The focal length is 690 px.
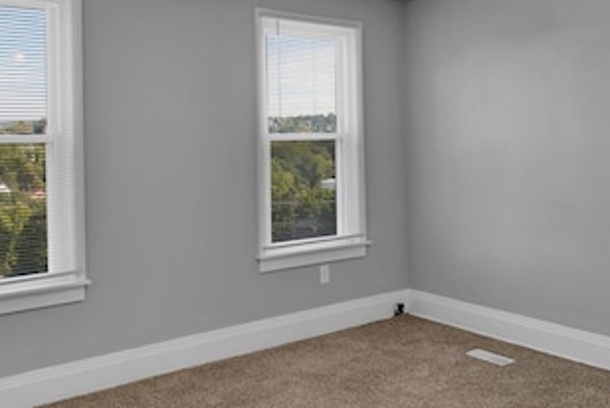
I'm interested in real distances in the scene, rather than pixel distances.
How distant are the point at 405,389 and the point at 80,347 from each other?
1.71 meters

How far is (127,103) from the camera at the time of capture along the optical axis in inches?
148

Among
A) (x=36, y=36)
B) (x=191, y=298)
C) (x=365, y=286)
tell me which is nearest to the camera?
(x=36, y=36)

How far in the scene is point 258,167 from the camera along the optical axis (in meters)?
4.36

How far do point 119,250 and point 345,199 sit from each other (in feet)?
5.83

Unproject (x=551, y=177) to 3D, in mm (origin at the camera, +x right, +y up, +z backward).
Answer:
(1508, 174, -4291)

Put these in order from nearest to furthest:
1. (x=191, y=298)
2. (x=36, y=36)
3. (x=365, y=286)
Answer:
(x=36, y=36)
(x=191, y=298)
(x=365, y=286)

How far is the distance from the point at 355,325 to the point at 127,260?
1763 millimetres

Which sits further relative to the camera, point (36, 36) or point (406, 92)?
point (406, 92)

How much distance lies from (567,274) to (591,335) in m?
0.36

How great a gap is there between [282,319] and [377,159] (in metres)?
1.35

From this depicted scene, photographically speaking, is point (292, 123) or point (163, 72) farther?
point (292, 123)

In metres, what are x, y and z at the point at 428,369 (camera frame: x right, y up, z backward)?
(0.69, -0.92, -4.05)

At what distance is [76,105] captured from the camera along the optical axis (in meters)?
3.55

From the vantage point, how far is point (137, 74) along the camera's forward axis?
12.4 feet

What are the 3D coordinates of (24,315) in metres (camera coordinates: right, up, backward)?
(-1.39, -0.55, -3.49)

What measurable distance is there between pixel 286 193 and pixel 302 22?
1.14 meters

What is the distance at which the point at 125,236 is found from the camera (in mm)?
3821

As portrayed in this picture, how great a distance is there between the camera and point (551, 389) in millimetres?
3752

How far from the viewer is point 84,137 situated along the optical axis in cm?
361

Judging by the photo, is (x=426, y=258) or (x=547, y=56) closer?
(x=547, y=56)

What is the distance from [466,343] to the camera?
4.52m

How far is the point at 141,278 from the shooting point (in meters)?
3.90
